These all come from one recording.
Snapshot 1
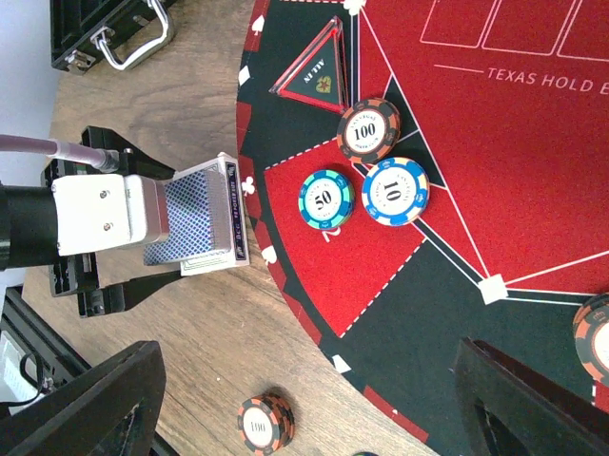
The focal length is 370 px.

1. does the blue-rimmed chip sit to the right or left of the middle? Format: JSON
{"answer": "right"}
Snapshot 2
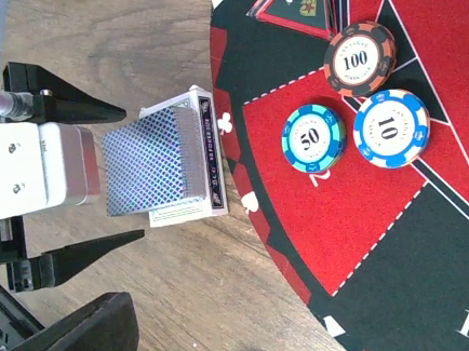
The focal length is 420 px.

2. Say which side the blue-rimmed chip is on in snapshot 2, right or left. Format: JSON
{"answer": "right"}
